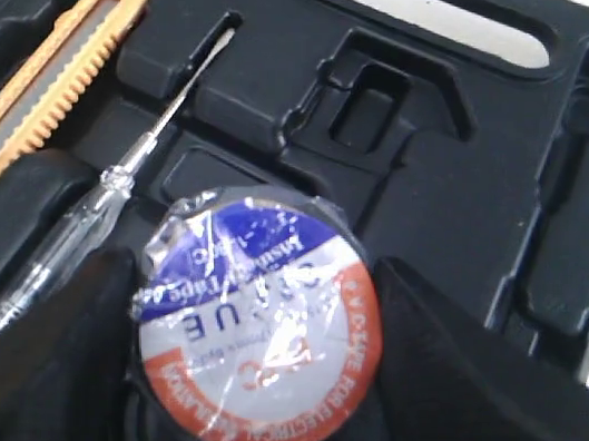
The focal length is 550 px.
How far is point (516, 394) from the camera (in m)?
0.07
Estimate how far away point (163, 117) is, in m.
0.18
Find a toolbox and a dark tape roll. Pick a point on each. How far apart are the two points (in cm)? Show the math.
Toolbox: pixel (420, 166), depth ≈ 17.0 cm
Dark tape roll: pixel (247, 312), depth ≈ 10.6 cm
Difference in the image plane ≈ 6.0 cm
Depth difference = 17.0 − 10.6 = 6.4 cm
Straight-line distance = √(difference in the image plane² + depth difference²) = √(6.0² + 6.4²) = 8.8 cm
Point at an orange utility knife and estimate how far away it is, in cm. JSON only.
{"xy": [42, 99], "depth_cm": 18.7}
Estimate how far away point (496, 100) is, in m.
0.18
